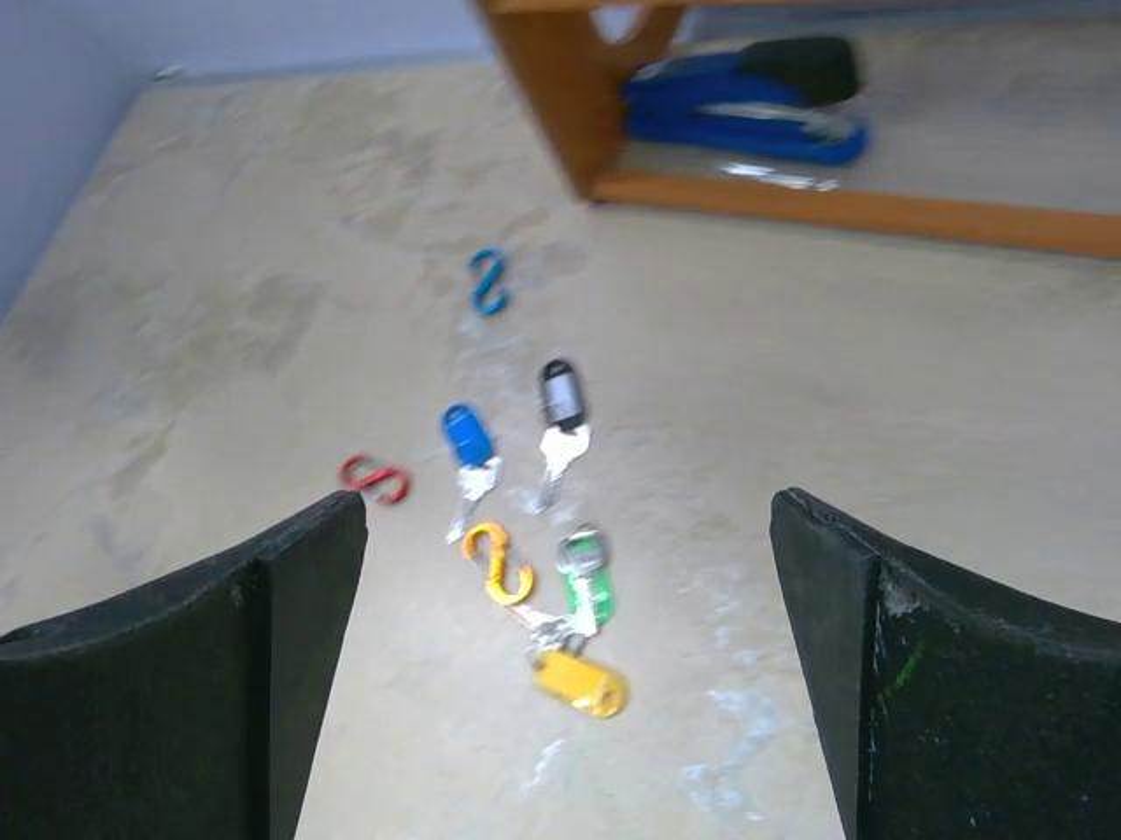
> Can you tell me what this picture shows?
Two dark gripper fingers are over a pale, worn surface scattered with small coloured hooks and tagged keys, with a blue stapler by a wooden frame at the back.
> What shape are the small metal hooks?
They are shaped like the letter S.
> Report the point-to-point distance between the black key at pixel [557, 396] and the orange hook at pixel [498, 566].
4.1 inches
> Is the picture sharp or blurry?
Somewhat blurry
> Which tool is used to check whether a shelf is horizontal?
A spirit level
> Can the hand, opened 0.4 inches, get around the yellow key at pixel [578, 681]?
no
